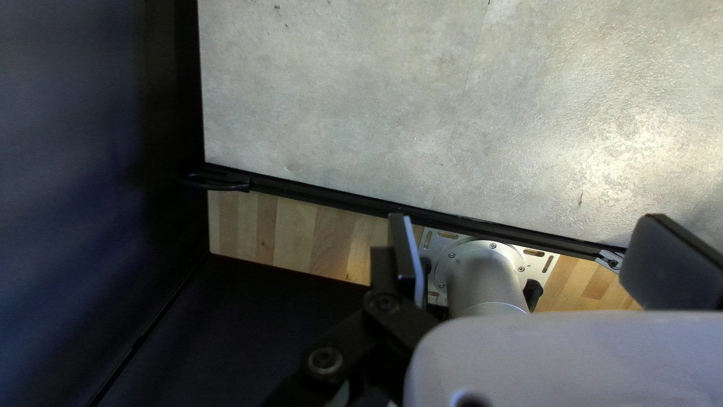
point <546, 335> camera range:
0.08 m
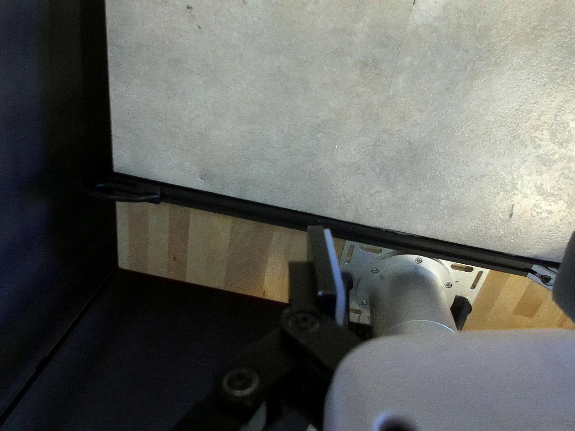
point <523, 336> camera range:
0.08 m
